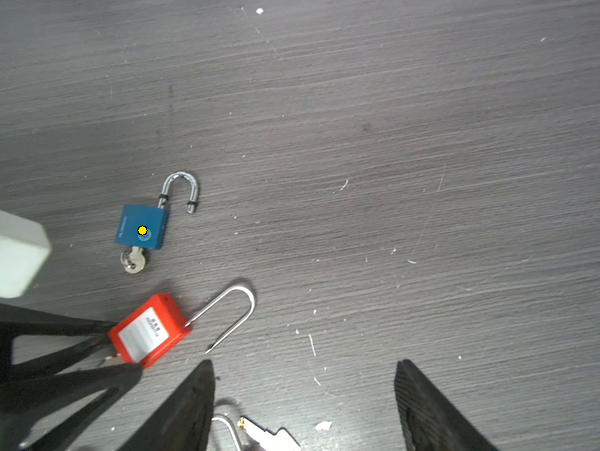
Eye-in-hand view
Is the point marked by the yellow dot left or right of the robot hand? left
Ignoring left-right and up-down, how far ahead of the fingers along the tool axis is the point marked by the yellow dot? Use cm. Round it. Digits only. 14
